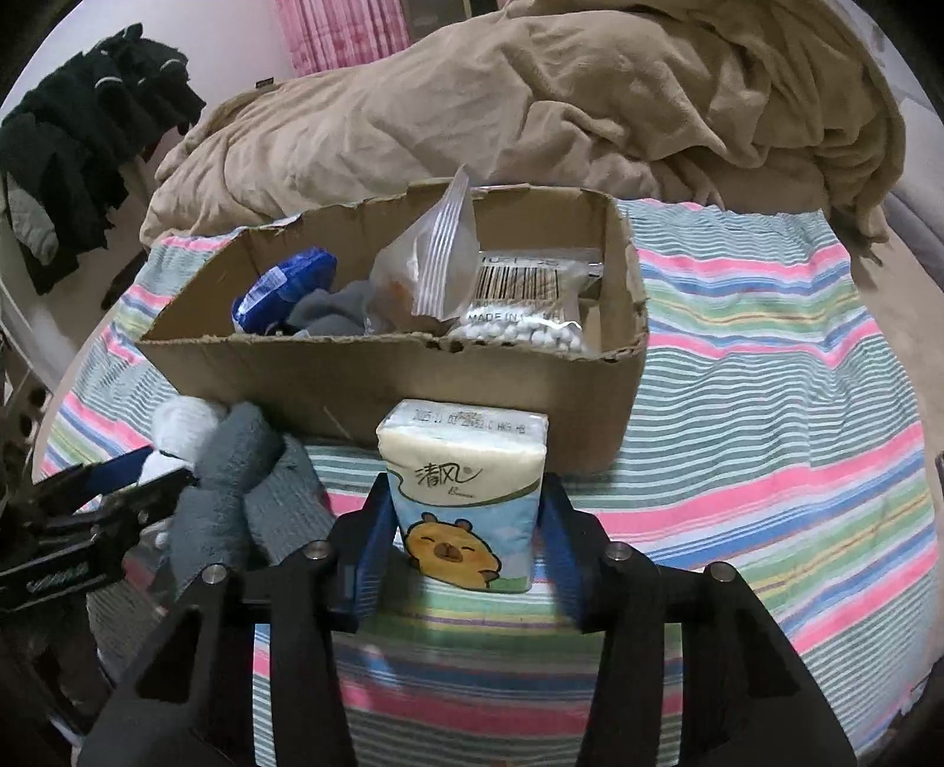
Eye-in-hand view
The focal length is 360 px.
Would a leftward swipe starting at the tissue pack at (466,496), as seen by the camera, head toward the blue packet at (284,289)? Yes.
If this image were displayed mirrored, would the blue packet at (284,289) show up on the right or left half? Right.
